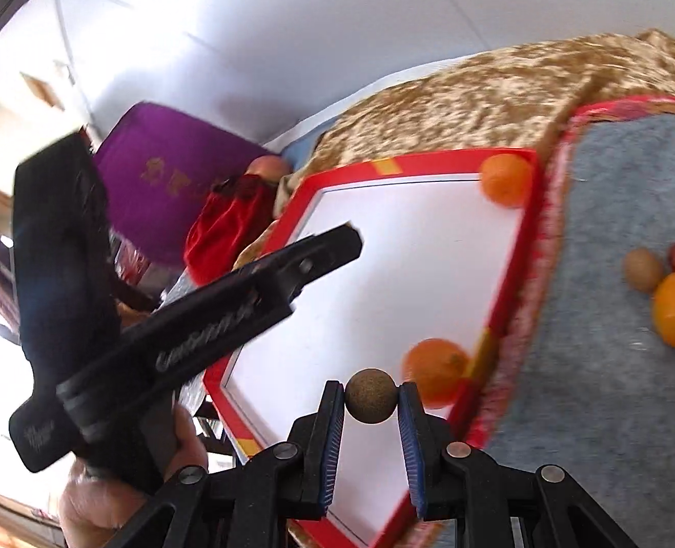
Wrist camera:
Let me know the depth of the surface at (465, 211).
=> Maybe 20.2cm.
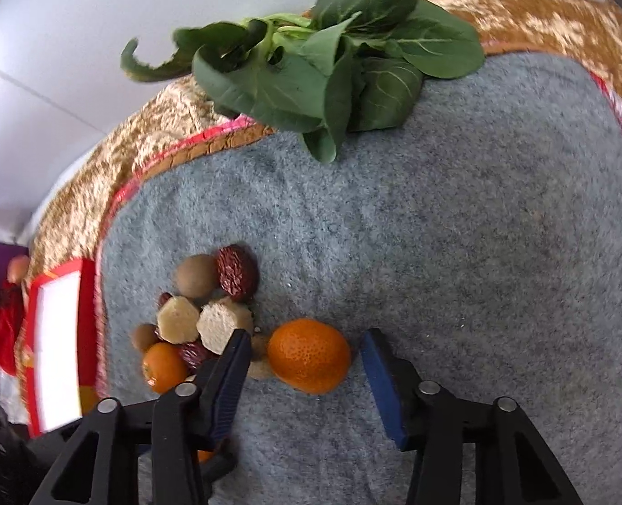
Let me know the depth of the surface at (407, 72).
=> Maybe 10.9cm.
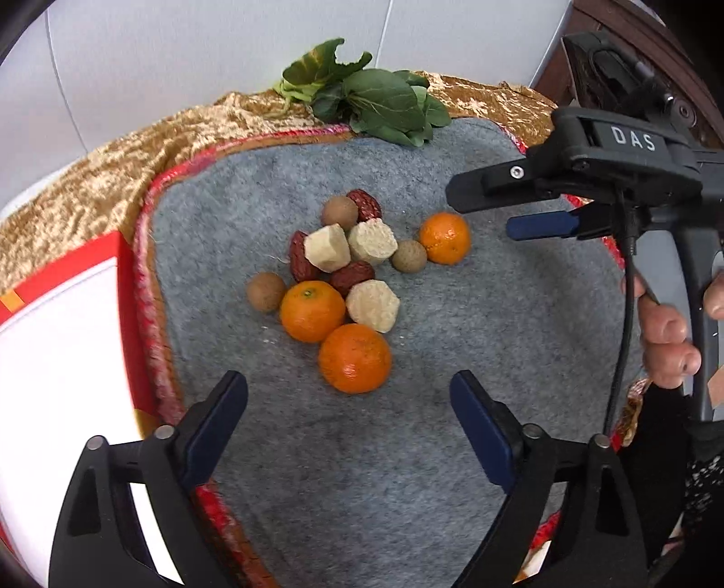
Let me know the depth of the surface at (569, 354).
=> Maybe 14.4cm.
